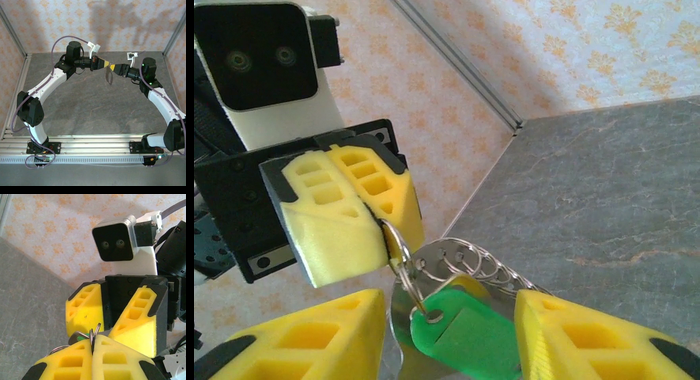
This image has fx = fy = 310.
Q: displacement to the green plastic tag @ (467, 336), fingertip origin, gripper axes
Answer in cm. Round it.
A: Right 1 cm; down 2 cm; forward 0 cm.
